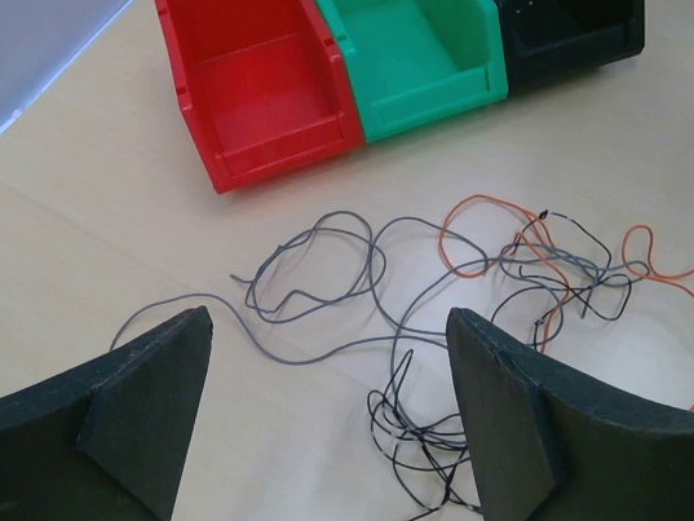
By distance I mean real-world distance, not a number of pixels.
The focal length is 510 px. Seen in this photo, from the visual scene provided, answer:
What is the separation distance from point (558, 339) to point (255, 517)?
22.5 centimetres

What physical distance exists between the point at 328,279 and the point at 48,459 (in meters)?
0.302

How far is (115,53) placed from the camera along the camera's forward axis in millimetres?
497

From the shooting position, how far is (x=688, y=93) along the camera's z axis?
417mm

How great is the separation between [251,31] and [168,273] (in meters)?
0.239

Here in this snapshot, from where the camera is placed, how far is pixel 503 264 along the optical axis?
365 millimetres

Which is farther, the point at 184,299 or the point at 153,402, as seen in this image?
the point at 184,299

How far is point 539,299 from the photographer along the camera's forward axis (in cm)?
35.1

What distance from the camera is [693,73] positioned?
42.6 centimetres

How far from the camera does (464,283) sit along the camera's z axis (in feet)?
1.182

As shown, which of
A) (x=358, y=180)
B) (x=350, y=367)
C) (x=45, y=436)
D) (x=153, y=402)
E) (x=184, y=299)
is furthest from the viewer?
(x=358, y=180)

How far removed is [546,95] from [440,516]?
1.118 feet

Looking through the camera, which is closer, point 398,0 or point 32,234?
point 32,234

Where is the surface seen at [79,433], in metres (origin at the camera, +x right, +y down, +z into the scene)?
(-0.042, 0.027, 0.079)

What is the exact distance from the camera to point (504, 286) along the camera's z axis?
1.171ft

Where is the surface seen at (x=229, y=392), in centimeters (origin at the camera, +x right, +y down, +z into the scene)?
(-7.9, 8.9, 34.0)

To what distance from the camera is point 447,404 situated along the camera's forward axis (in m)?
0.325

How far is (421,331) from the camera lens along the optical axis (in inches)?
13.62

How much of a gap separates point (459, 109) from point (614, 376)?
0.225m

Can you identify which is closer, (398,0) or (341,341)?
(341,341)

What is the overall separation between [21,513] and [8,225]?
0.428 meters

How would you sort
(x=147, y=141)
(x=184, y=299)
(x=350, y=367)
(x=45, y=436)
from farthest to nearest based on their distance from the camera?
(x=147, y=141) → (x=184, y=299) → (x=350, y=367) → (x=45, y=436)

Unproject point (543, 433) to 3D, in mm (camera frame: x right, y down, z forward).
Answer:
(31, 27, 79)
